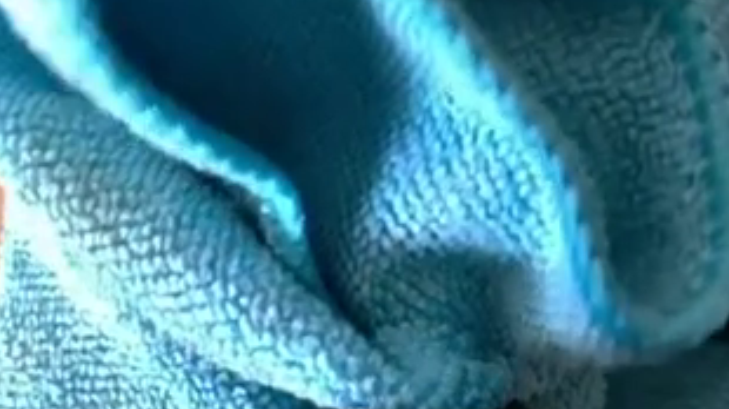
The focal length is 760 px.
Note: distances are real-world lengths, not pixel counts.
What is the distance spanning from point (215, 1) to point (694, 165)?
6.1 centimetres

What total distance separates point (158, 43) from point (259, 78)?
0.013m

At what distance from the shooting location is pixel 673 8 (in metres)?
0.093

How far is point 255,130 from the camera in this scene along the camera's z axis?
9.9 cm

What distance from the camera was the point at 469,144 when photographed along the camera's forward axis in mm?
88

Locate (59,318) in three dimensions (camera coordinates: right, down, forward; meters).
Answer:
(-0.045, 0.017, 0.110)

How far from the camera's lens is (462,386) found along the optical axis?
85mm

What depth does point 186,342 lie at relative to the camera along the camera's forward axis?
9.4 cm

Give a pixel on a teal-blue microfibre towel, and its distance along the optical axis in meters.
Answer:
(285,200), 0.094 meters

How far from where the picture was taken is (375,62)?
0.093m

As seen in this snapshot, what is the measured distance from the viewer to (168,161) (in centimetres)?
9.6

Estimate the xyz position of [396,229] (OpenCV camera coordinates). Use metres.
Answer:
(0.004, 0.003, 0.093)

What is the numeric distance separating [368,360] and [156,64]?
45 millimetres

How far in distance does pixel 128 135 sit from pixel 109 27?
0.043ft

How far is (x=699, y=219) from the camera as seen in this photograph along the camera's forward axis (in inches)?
3.57
